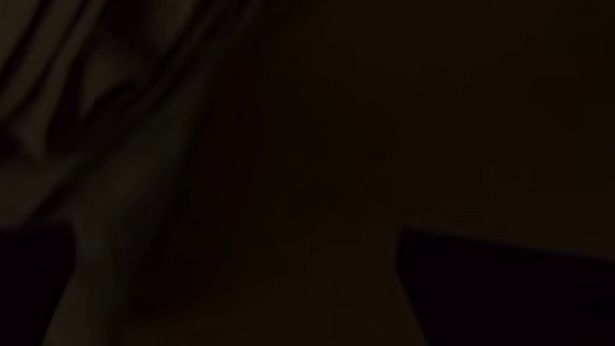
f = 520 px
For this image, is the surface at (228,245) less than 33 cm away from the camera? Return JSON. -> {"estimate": true}
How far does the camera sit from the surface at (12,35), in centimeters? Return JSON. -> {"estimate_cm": 9.7}
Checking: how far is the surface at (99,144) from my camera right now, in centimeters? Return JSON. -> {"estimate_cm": 12.1}
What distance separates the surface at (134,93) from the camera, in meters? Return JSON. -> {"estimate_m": 0.119}
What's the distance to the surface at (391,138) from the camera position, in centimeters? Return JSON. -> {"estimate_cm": 19.4}
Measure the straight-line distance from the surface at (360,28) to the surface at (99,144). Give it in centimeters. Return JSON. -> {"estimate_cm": 10.3}
